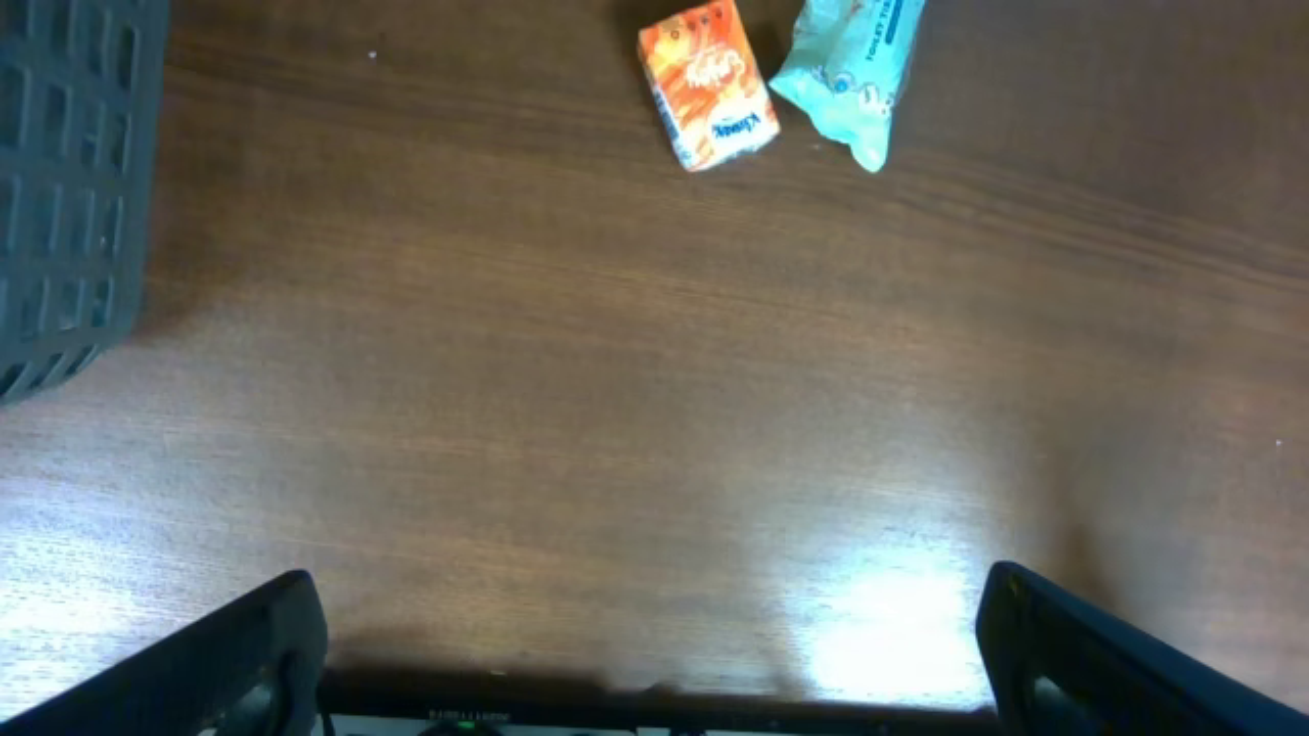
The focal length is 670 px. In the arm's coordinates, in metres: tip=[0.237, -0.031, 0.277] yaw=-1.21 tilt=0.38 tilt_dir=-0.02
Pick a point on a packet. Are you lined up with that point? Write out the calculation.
Packet: pixel (843, 74)
Going straight down, the gripper lands at: (580, 377)
Error right in the image ~ 0.132 m
Error up in the image ~ 0.159 m
Image right, in the arm's axes = (cos(yaw), sin(yaw)) = (cos(-1.21), sin(-1.21)) = (0.353, -0.936)
Image up, in the arm's axes = (-sin(yaw), cos(yaw)) = (0.936, 0.353)
Move = error right * image right + error up * image up = 0.132 * (0.353, -0.936) + 0.159 * (0.936, 0.353) = (0.195, -0.067) m
Goal = tip + move = (0.237, -0.031) + (0.195, -0.067) = (0.432, -0.098) m
Distance to move = sqrt(0.195**2 + (-0.067)**2) = 0.206 m
Lined up (within 0.02 m)? 0.206 >= 0.02, so no
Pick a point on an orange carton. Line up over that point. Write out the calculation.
Orange carton: pixel (702, 70)
Going straight down, the gripper lands at: (580, 377)
Error right in the image ~ 0.061 m
Error up in the image ~ 0.163 m
Image right, in the arm's axes = (cos(yaw), sin(yaw)) = (cos(-1.21), sin(-1.21)) = (0.353, -0.936)
Image up, in the arm's axes = (-sin(yaw), cos(yaw)) = (0.936, 0.353)
Move = error right * image right + error up * image up = 0.061 * (0.353, -0.936) + 0.163 * (0.936, 0.353) = (0.174, 0.000) m
Goal = tip + move = (0.237, -0.031) + (0.174, 0.000) = (0.411, -0.031) m
Distance to move = sqrt(0.174**2 + 0.000**2) = 0.174 m
Lined up before moving (within 0.02 m)? 0.174 >= 0.02, so no
